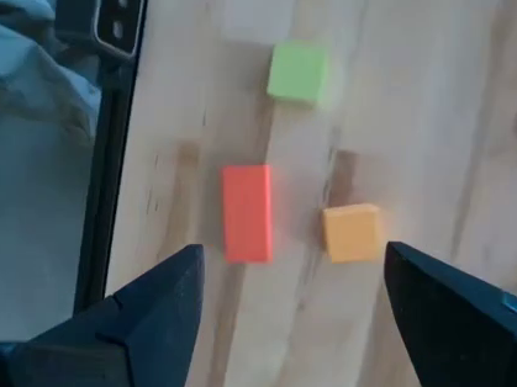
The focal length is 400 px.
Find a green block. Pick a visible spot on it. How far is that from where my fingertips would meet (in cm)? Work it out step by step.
Where the fingertips would meet: pixel (298, 258), depth ≈ 10.9 cm
Green block: pixel (297, 69), depth ≈ 22.4 cm
Forward = object depth - fingertip depth = 22.4 - 10.9 = 11.5 cm
Right of the fingertips ≈ 1.1 cm
Down from the fingertips ≈ -8.6 cm
Total distance = sqrt(forward^2 + right^2 + down^2) = sqrt(11.5^2 + 1.1^2 + (-8.6)^2) = 14.4 cm
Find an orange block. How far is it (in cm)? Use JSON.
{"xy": [353, 232], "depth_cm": 23.1}
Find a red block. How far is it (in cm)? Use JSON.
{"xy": [247, 212], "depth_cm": 24.9}
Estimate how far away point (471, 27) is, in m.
0.24
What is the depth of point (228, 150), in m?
0.26
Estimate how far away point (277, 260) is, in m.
0.27
